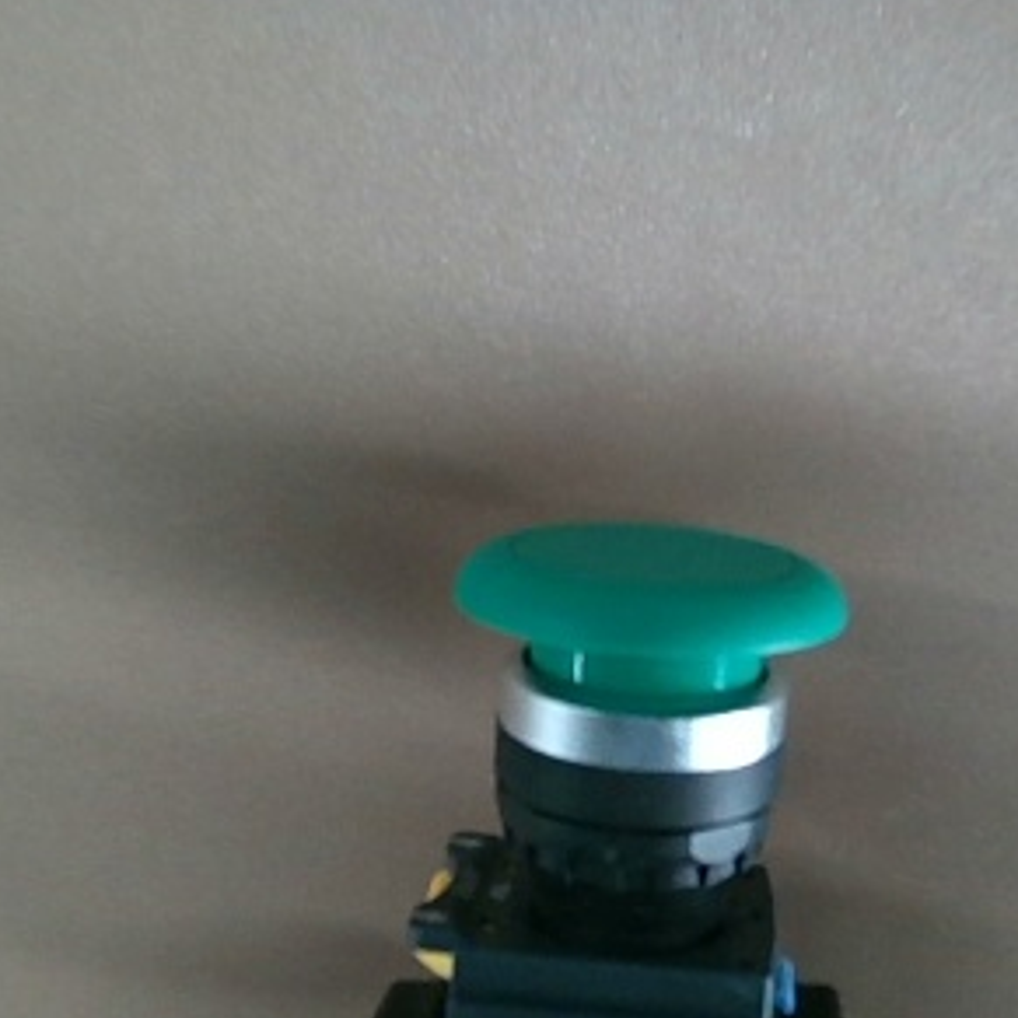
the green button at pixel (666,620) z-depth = 13.5 cm
